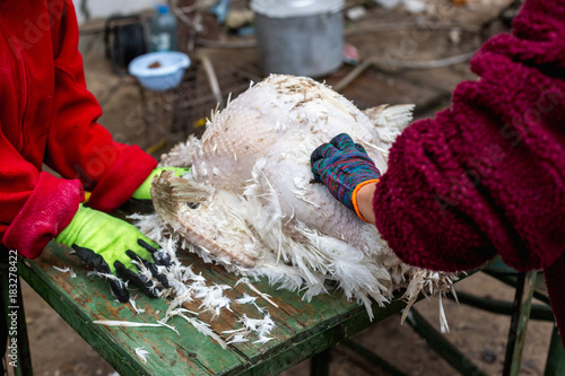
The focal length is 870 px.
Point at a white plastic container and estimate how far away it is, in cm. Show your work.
Pixel: (159, 69)
Endpoints: (129, 71), (188, 67)
Size in the image = sqrt((188 - 129)^2 + (71 - 67)^2) = 59 px
Actual size ≈ 16.9 cm
Distance = focal length * actual size / size in the image = 870 * 16.9 / 59 = 249.2 cm
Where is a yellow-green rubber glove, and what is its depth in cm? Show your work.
Pixel: (115, 252)
Endpoints: (71, 220), (167, 287)
Size in the image = sqrt((167 - 71)^2 + (287 - 220)^2) = 117 px
Actual size ≈ 19.3 cm
Distance = focal length * actual size / size in the image = 870 * 19.3 / 117 = 143.5 cm
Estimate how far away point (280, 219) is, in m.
1.41
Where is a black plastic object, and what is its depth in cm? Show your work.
Pixel: (124, 41)
Endpoints: (119, 73), (129, 15)
Size in the image = sqrt((129 - 119)^2 + (73 - 15)^2) = 59 px
Actual size ≈ 20.8 cm
Distance = focal length * actual size / size in the image = 870 * 20.8 / 59 = 306.7 cm
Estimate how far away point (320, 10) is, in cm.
274.7
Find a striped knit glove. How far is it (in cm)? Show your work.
Pixel: (344, 168)
Endpoints: (328, 143), (363, 218)
Size in the image = sqrt((363 - 328)^2 + (218 - 143)^2) = 83 px
Actual size ≈ 12.9 cm
Distance = focal length * actual size / size in the image = 870 * 12.9 / 83 = 135.2 cm
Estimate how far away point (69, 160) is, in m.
1.54
